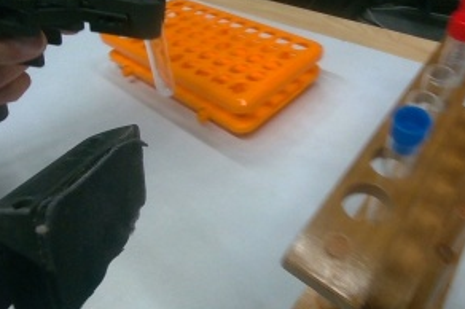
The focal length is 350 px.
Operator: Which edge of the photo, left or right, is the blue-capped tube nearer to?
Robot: right
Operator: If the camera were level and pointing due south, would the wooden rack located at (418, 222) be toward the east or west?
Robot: west
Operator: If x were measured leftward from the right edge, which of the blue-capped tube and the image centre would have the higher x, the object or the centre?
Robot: the centre
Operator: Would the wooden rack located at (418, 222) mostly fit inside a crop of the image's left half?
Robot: no
